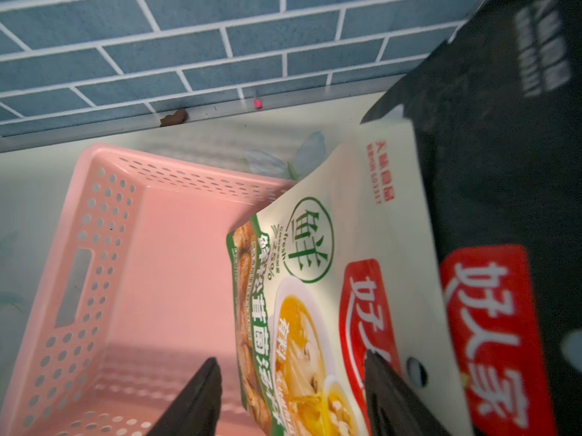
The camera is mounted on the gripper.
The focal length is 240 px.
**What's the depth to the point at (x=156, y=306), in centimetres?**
27.9 centimetres

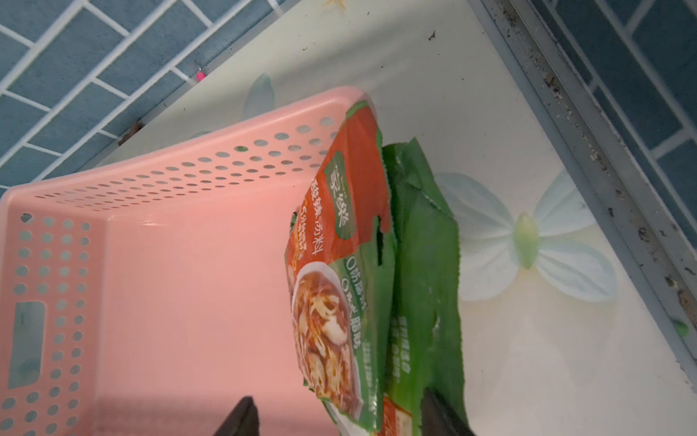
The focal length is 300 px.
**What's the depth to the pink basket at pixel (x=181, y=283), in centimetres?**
27.2 centimetres

